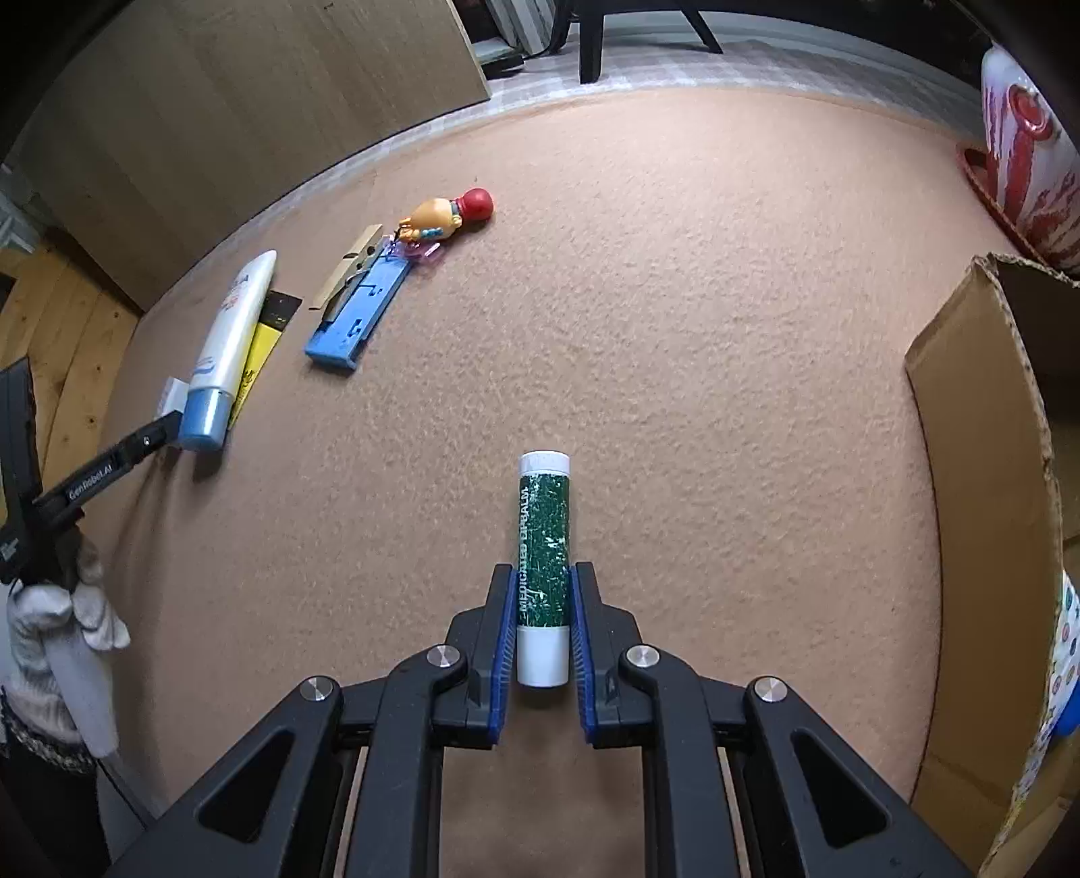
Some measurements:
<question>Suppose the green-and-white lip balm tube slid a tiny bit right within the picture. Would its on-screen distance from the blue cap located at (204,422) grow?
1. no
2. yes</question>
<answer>2. yes</answer>
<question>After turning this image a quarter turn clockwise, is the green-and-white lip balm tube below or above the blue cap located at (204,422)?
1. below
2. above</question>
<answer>1. below</answer>
